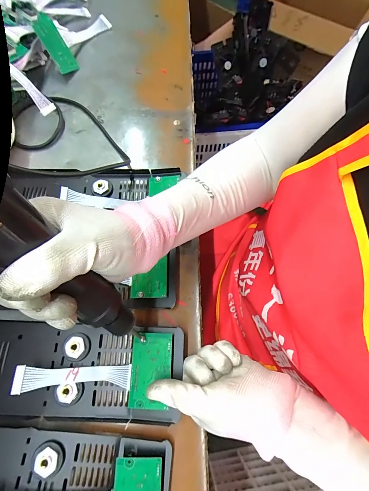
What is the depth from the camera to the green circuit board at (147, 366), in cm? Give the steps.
Opposite edges: (154, 333), (148, 410)
Real size parallel to the image plane ≈ 8.4 cm
Apparent size = √((154 - 148)² + (410 - 333)²) = 77 px
Focal length ≈ 250 px
Distance from the camera = focal length × real size / apparent size = 250 × 8.4 / 77 = 27.3 cm
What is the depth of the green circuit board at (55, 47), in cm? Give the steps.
Opposite edges: (37, 13), (73, 72)
Real size parallel to the image plane ≈ 11.8 cm
Apparent size = √((73 - 37)² + (72 - 13)²) = 69 px
Distance from the camera = focal length × real size / apparent size = 250 × 11.8 / 69 = 42.8 cm
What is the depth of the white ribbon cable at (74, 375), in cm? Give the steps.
Opposite edges: (12, 380), (130, 375)
Real size parallel to the image plane ≈ 12.5 cm
Apparent size = √((130 - 12)² + (380 - 375)²) = 118 px
Distance from the camera = focal length × real size / apparent size = 250 × 12.5 / 118 = 26.5 cm
